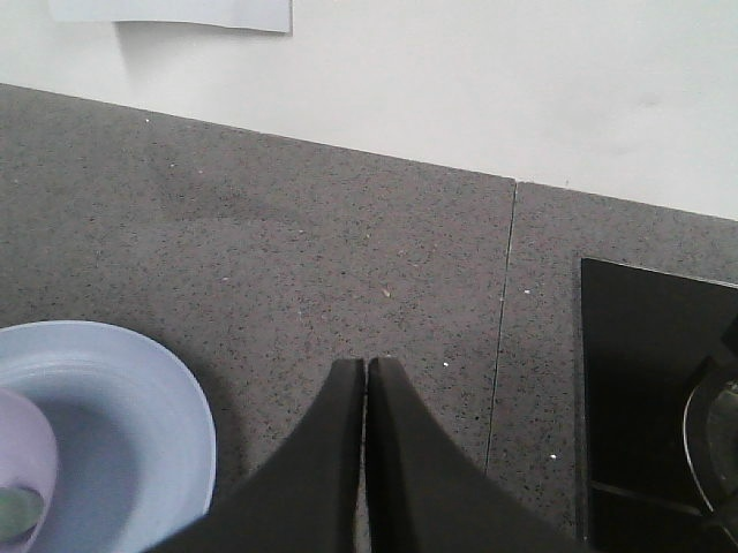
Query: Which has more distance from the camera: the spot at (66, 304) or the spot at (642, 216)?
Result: spot at (642, 216)
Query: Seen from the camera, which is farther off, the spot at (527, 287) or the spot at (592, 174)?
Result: spot at (592, 174)
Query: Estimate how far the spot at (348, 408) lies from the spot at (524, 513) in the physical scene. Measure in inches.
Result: 1.4
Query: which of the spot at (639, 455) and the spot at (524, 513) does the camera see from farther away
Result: spot at (639, 455)
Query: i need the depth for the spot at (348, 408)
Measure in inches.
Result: 3.7
